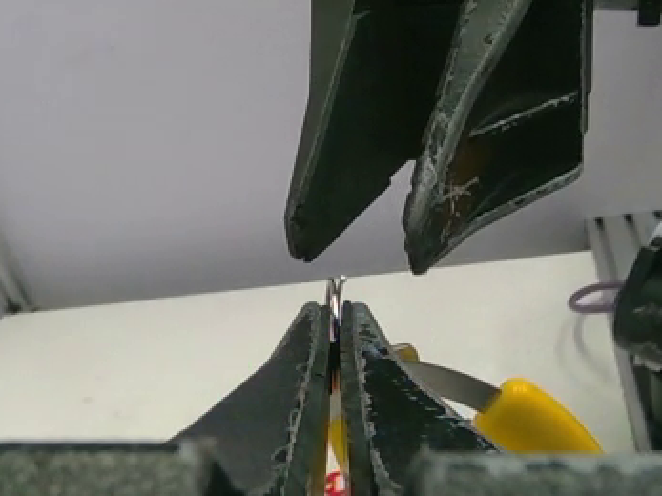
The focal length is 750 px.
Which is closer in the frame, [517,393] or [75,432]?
[517,393]

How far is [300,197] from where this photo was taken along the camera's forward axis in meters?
0.186

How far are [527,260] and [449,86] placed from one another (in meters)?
0.611

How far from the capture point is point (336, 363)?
0.381ft

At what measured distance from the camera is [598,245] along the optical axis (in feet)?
2.491

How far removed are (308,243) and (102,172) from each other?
2.396 ft

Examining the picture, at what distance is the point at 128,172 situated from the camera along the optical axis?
858 millimetres

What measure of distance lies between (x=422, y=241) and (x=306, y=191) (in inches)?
1.32

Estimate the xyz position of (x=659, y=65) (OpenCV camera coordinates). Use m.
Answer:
(0.314, -0.174, 0.703)

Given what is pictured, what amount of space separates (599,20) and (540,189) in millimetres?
551

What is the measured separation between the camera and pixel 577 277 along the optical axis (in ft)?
2.364

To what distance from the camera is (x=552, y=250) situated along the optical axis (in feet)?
2.729

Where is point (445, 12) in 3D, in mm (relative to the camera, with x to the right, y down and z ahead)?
(34, -70, 220)

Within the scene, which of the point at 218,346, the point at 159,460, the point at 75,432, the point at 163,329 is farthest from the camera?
the point at 163,329

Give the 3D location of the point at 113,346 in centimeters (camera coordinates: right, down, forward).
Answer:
(-23.6, 10.6, 81.7)

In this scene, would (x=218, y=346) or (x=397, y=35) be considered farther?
(x=218, y=346)

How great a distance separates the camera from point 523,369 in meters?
0.634

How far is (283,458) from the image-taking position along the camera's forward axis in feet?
0.245

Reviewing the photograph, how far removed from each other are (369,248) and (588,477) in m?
0.823

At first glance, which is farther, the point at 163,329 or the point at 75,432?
the point at 163,329

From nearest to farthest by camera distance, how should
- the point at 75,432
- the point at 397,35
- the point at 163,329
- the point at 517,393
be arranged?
the point at 517,393 < the point at 397,35 < the point at 75,432 < the point at 163,329

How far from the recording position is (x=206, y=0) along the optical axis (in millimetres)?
728

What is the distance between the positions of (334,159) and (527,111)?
0.188 ft
